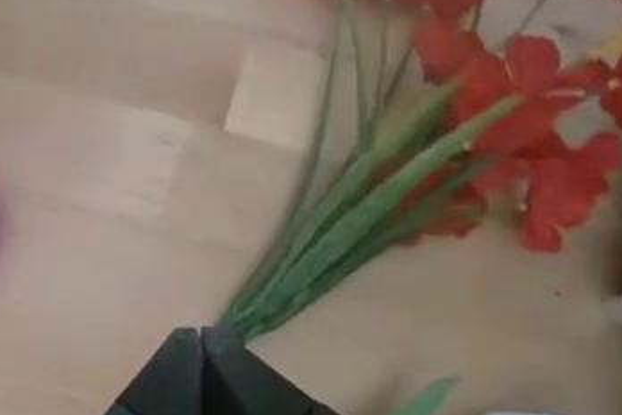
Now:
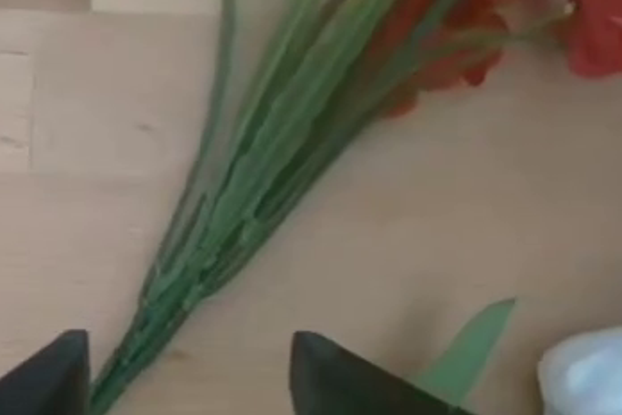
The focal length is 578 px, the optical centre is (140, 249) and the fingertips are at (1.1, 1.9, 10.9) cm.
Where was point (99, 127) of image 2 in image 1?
[212, 205]
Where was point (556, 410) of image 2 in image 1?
out of view
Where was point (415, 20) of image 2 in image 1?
[431, 191]
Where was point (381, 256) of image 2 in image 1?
[378, 332]
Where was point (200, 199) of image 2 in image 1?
[272, 268]
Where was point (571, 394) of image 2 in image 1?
out of view
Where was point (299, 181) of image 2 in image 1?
[339, 272]
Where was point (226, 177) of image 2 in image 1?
[295, 259]
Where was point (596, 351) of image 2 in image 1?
out of view
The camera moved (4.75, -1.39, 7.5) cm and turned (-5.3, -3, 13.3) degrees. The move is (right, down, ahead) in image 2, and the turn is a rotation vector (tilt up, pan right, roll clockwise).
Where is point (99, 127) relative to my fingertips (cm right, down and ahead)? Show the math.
Same point in image 1: (212, 205)
Lens distortion: small
Corrected for the turn = (212, 205) rotated by (5.3, 3, -13.3) degrees = (225, 131)
Disparity in x = 225 − 99 = 126 px
Pixels from centre = 225 − 140 = 85 px
Depth = (focal length × move right − pixels from centre × move ahead) ÷ disparity = (578 × 4.75 − 85 × 7.5) ÷ 126 = (2745.5 − 637.5) ÷ 126 = 2108 ÷ 126 = 16.7 cm
Right of the camera = (x − centre x) × depth ÷ focal length = (99 − 140) × 16.7 ÷ 578 = -1.2 cm
Down from the camera = (y − centre y) × depth ÷ focal length = (127 − 249) × 16.7 ÷ 578 = -3.5 cm
Offset = (right, down, depth) − fingertips = (-1.2, -3.5, 16.7) − (1.1, 1.9, 10.9) = (-2.3, -5.4, 5.8) cm
Between the fingers? no
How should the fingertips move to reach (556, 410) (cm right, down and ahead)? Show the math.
Same point in image 1: out of view, so can't triangulate
Depth ≈ 14.5 cm
Right of the camera ≈ 10.6 cm
Down from the camera ≈ 4.1 cm
Offset = (right, down, depth) − fingertips = (10.6, 4.1, 14.5) − (1.1, 1.9, 10.9) = (9.5, 2.2, 3.6) cm
Between the fingers? no
